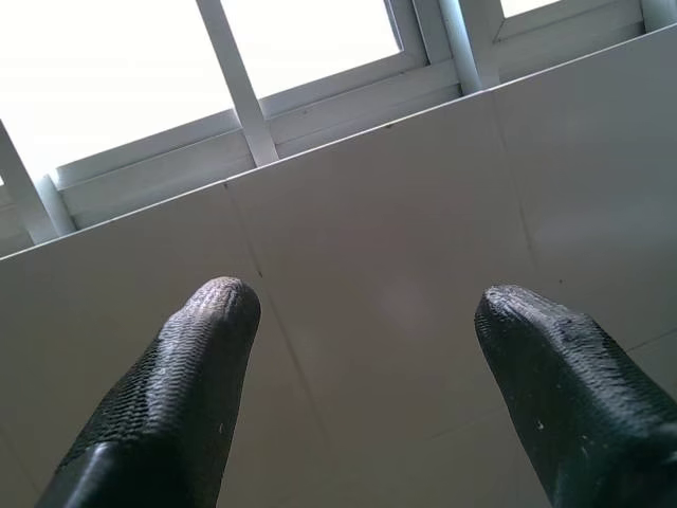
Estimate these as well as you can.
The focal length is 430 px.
Input: How far away does point [528, 391] sit from the point where this was shot? Use cm. Leave out the unit.
Output: 7.9
Input: How far away does point [39, 231] sit from the point where this was shot? Use cm. Leave out the unit.
Output: 33.9
Input: How far away does point [14, 411] sit from the point where this was shot? Use cm. Leave out the unit.
Output: 30.3
Input: How far away does point [316, 316] sit from the point where this was shot? Use cm. Leave out the unit.
Output: 31.7
Input: How far away does point [288, 104] sit from the point where this was shot? Use cm. Leave out the unit.
Output: 37.1
Input: How far away does point [278, 107] sit from the point where this was shot? Use cm. Leave out the unit.
Output: 37.0
Input: What is the distance between the camera and point [591, 196]? Use cm. Leave out the unit.
Output: 33.4
